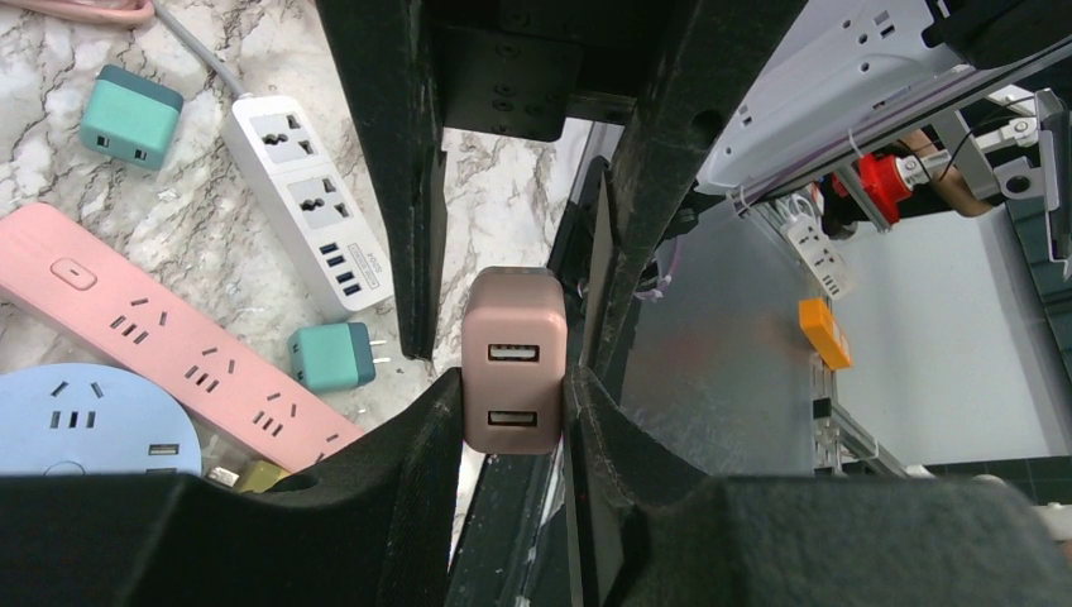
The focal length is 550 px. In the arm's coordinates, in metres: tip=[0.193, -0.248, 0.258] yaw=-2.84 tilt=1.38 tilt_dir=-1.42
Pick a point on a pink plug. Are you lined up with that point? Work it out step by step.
Pink plug: pixel (515, 342)
Where the gripper would land, going straight down: (514, 378)
Offset right in the image ≈ -0.012 m
Offset up in the image ≈ 0.003 m
Image right, in the arm's axes = (cos(yaw), sin(yaw)) = (cos(-2.84), sin(-2.84)) = (-0.955, -0.297)
Image up, in the arm's axes = (-sin(yaw), cos(yaw)) = (0.297, -0.955)
Move = offset right · image right + offset up · image up = -0.012 · (-0.955, -0.297) + 0.003 · (0.297, -0.955) = (0.012, 0.001) m
Target = tip + move = (0.193, -0.248) + (0.012, 0.001) = (0.205, -0.247) m
Length of the move = √(0.012² + 0.001²) = 0.012 m
Lined up (within 0.02 m)? 0.012 < 0.02, so yes
